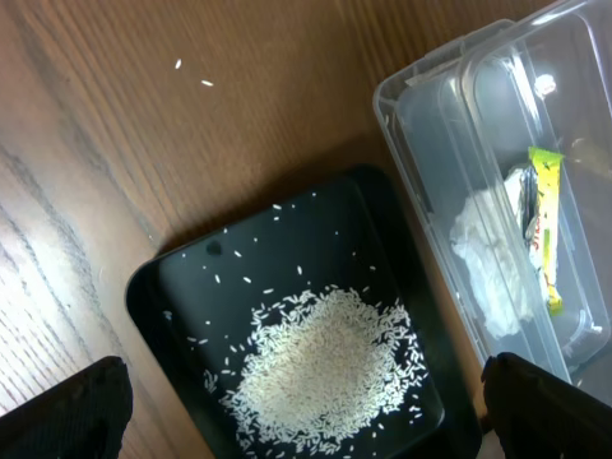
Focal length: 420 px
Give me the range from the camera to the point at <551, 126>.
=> Its depth is about 34.7 centimeters.
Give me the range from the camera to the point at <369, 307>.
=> Its depth is about 33.7 centimeters.
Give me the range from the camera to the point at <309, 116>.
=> Its depth is about 30.4 centimeters.
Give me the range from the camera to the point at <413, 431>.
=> Its depth is about 36.9 centimeters.
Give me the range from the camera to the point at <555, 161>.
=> Its depth is about 33.6 centimeters.
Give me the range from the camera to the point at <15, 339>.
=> Its depth is about 27.0 centimeters.
